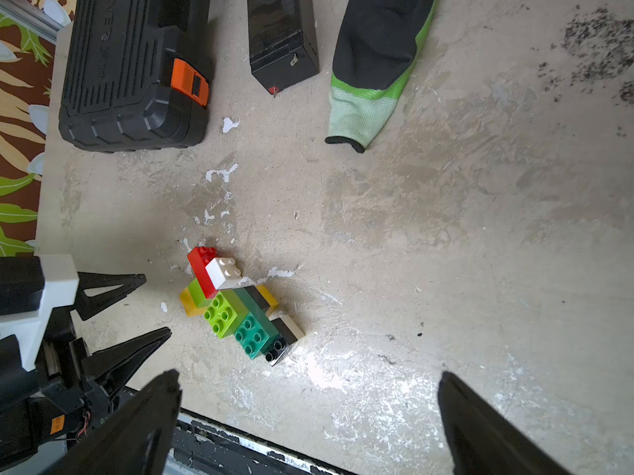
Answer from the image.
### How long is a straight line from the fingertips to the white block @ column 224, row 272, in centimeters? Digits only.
25

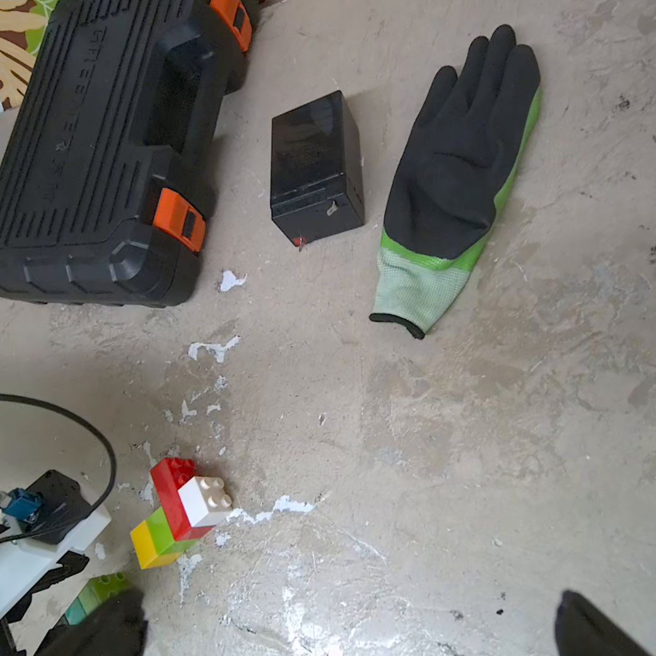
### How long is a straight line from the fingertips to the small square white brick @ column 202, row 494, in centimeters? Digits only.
28

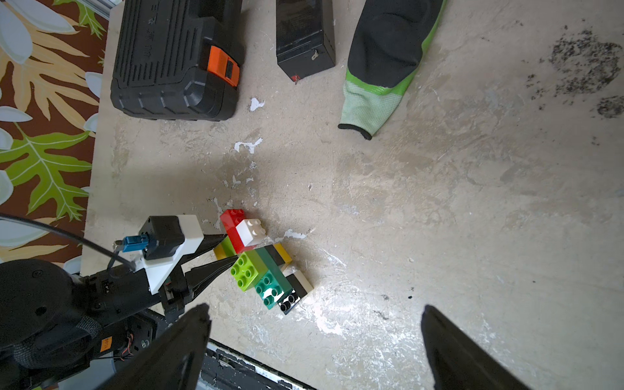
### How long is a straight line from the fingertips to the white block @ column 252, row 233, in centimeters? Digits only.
24

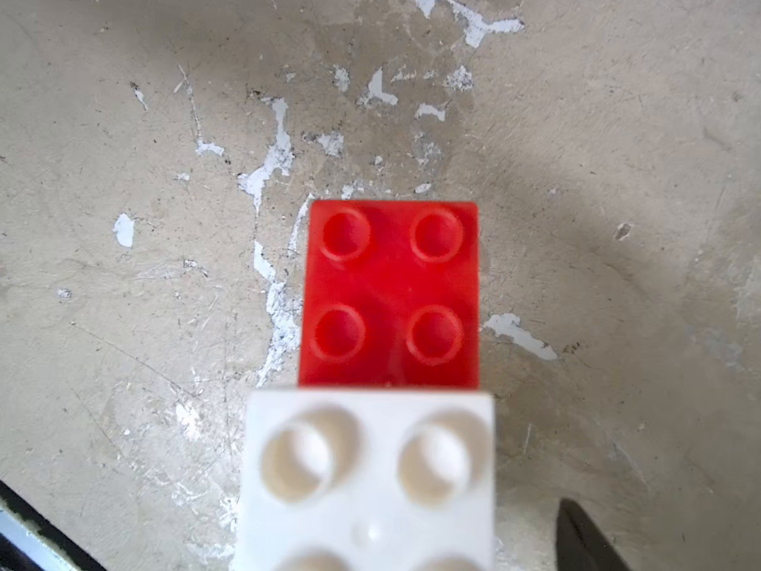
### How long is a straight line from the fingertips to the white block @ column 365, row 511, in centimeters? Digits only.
4

